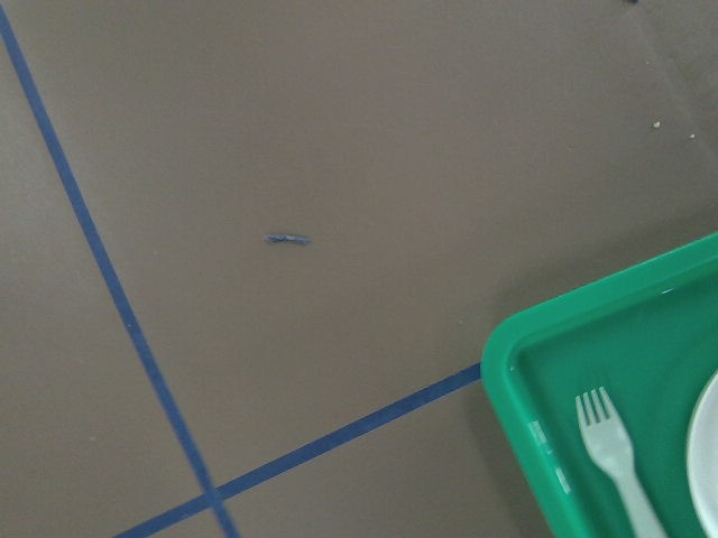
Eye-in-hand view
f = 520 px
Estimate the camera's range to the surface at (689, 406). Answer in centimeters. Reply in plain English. Estimated at 32.0 centimetres.
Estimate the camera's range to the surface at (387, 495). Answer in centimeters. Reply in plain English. Estimated at 34.4 centimetres.
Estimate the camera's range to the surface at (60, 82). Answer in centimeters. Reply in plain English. Estimated at 38.6 centimetres.
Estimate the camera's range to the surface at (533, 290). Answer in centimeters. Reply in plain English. Estimated at 33.8 centimetres.
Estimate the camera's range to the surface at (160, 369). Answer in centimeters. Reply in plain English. Estimated at 36.6 centimetres.
